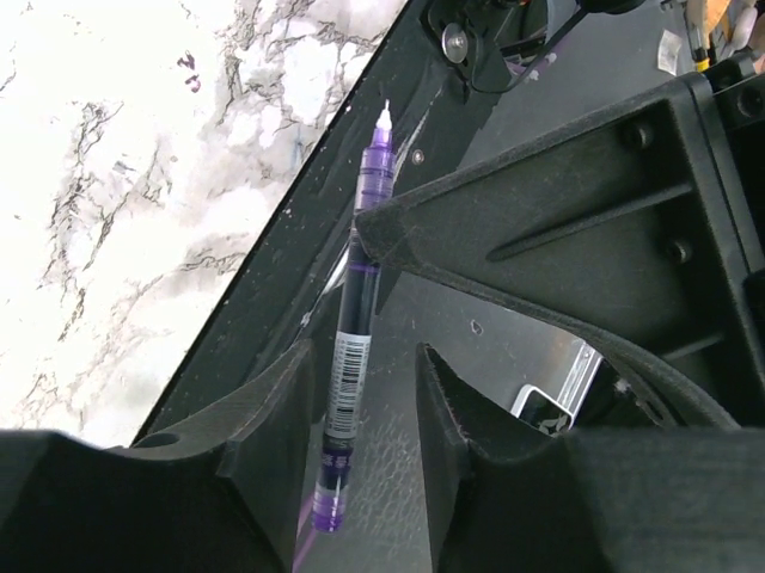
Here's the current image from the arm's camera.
* **end effector lateral offset to the purple-blue pen:** right 0.5 centimetres
* **forward distance from the gripper tips along the approach axis to the purple-blue pen:** 2.8 centimetres
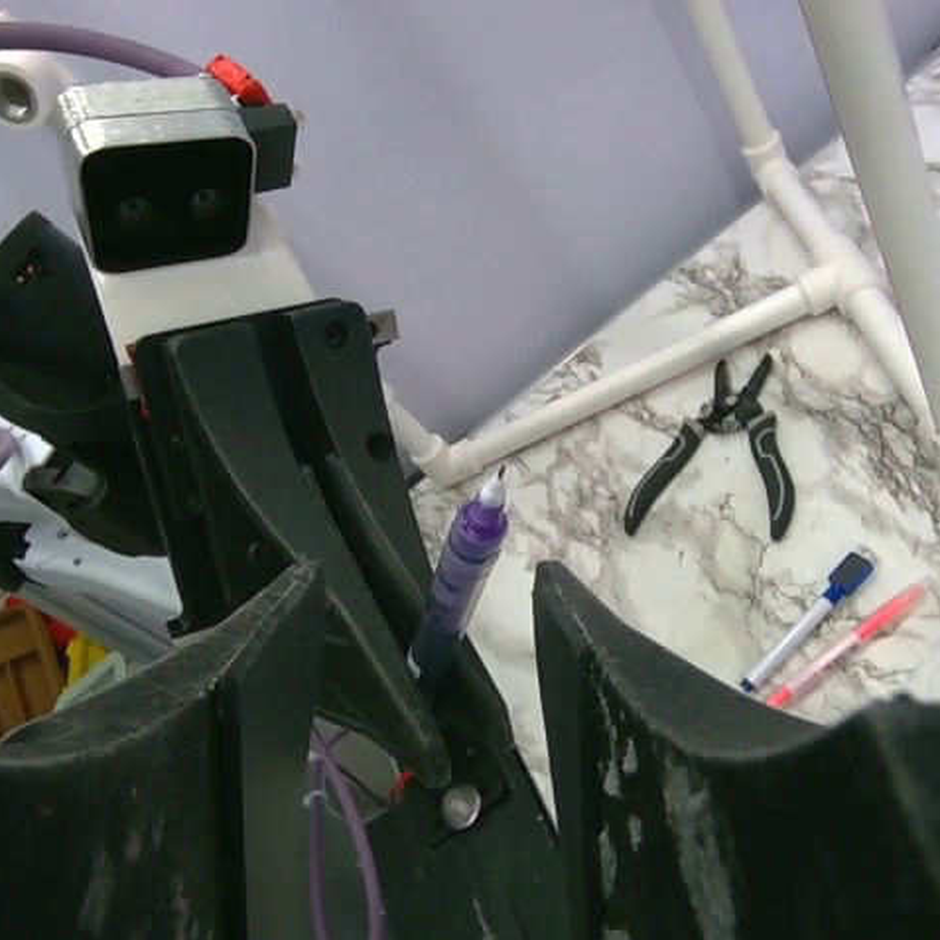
* **end effector lateral offset to the pen at (x=899, y=605):** right 25.3 centimetres
* **forward distance from the gripper tips along the approach axis to the pen at (x=899, y=605):** 13.9 centimetres
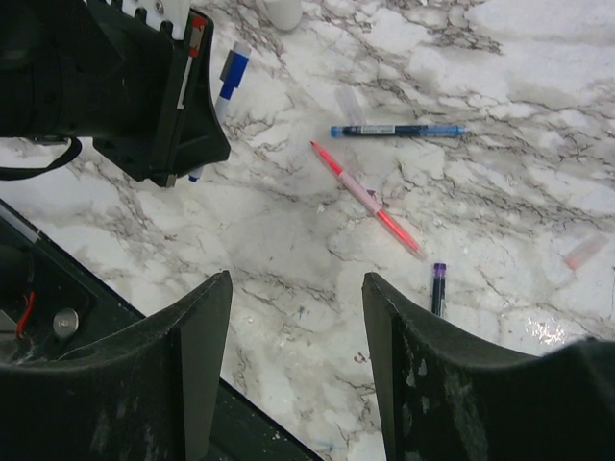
* **end effector lateral offset to the blue pen at (x=363, y=130):** right 5.5 centimetres
* **forward distance from the gripper tips along the approach axis to the blue pen at (x=363, y=130):** 20.7 centimetres
